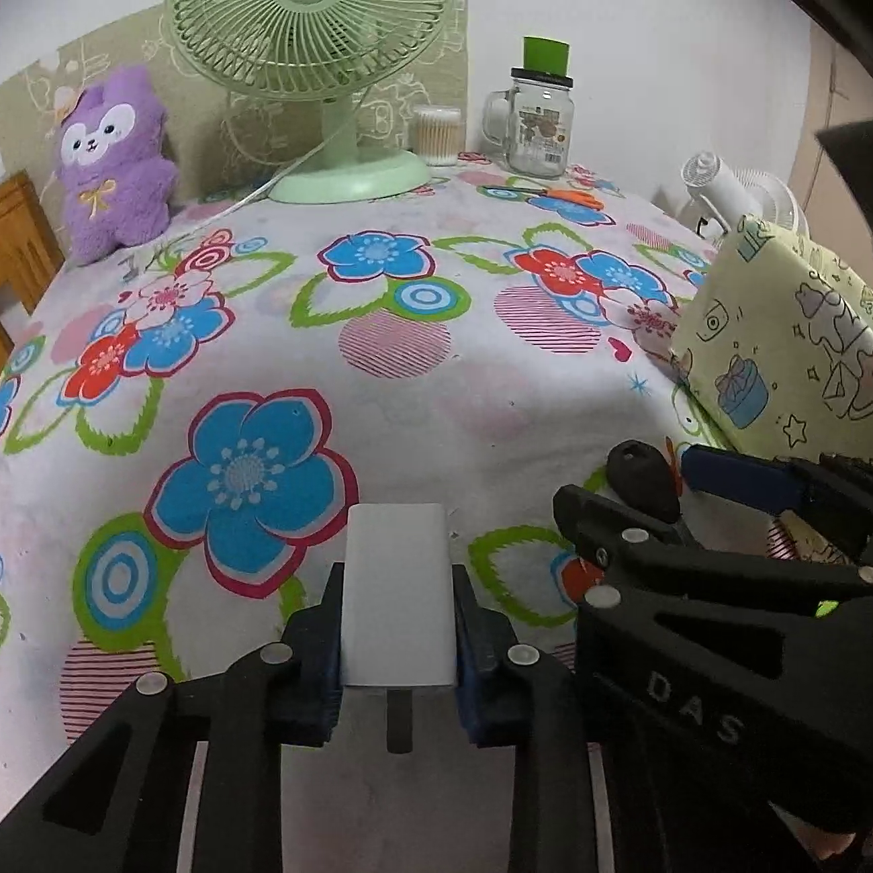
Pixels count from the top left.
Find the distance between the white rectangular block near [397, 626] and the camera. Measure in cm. 8.6 cm.
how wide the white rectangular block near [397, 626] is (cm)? Looks like 2.5 cm.
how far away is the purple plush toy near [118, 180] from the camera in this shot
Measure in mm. About 253 mm from the camera.
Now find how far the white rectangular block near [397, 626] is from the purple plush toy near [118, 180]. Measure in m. About 0.438 m apart.
